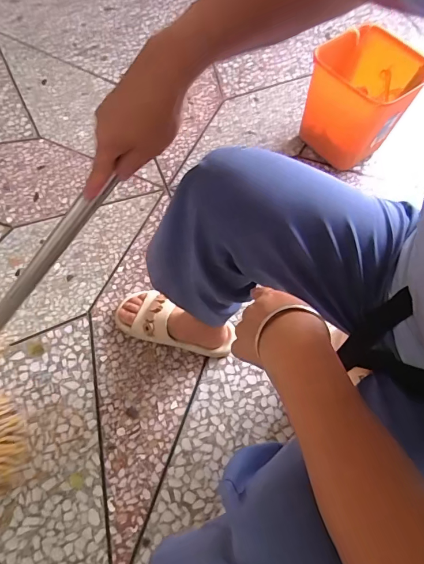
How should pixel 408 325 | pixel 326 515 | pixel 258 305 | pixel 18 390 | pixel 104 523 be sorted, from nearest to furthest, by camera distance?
pixel 326 515 < pixel 258 305 < pixel 408 325 < pixel 104 523 < pixel 18 390

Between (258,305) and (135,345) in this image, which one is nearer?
(258,305)

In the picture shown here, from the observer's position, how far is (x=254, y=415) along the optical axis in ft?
2.450

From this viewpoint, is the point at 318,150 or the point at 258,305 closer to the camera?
the point at 258,305

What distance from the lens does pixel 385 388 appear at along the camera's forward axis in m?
0.482

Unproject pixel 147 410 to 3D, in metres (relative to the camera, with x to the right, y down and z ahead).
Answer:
(-0.123, 0.245, 0.734)

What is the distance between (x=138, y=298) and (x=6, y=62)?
3.035 feet

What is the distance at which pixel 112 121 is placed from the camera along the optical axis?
1.115 ft

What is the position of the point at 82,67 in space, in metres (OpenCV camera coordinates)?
(-0.395, -0.654, 1.182)

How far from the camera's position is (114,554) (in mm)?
631

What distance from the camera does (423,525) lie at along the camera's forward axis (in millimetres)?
243

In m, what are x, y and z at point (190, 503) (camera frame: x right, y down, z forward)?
(-0.038, 0.385, 0.669)

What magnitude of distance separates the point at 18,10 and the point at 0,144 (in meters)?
0.593

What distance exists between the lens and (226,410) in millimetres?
747

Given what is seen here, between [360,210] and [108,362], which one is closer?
[360,210]

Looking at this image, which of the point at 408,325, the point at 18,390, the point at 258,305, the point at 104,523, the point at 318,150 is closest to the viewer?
the point at 258,305

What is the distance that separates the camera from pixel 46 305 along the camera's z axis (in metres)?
0.824

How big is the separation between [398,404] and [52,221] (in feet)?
2.665

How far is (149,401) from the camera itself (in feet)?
2.432

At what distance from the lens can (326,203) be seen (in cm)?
45.4

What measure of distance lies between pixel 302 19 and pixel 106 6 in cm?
129.5

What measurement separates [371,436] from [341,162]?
0.912 metres

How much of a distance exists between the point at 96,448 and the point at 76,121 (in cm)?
85.1
